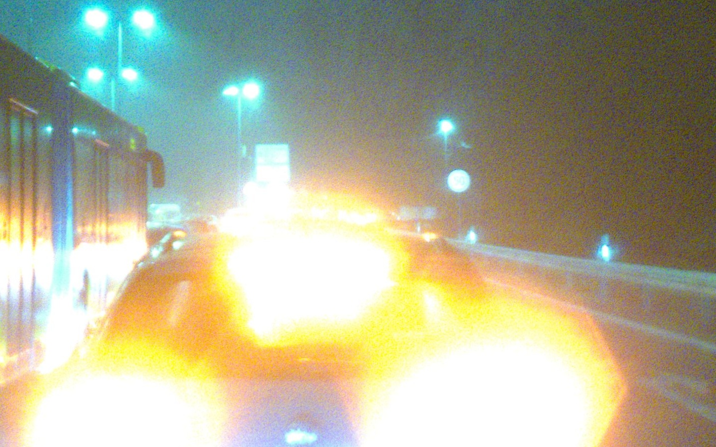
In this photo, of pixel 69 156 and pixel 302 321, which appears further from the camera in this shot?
pixel 69 156

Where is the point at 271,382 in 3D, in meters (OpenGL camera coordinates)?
(-0.26, -0.46, -5.09)

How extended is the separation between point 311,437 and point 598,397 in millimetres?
10079

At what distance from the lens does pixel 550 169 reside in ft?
241

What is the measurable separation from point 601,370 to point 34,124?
7.03m

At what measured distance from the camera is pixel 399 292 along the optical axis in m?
5.45

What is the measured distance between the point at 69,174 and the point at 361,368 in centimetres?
1046

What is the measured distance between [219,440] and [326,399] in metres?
0.34

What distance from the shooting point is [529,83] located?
7612cm

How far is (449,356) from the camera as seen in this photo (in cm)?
532

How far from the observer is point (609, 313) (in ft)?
95.2

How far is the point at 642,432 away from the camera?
12.6 meters

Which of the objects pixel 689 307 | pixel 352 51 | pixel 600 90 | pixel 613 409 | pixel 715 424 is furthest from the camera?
pixel 600 90

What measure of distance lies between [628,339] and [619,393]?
7135mm

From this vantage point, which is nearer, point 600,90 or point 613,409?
point 613,409

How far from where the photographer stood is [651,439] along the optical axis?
1222cm

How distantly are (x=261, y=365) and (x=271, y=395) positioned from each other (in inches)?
3.7

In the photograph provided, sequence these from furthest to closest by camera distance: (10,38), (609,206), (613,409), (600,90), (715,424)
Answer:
(609,206) > (600,90) > (613,409) > (715,424) > (10,38)

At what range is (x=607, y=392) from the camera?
15.6 meters

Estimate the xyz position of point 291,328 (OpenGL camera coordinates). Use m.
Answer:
(-0.20, -0.31, -5.22)

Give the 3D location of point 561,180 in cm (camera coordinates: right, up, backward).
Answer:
(862, 180, -7360)

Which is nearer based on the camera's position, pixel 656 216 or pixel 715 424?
pixel 715 424

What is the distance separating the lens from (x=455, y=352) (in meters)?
5.63
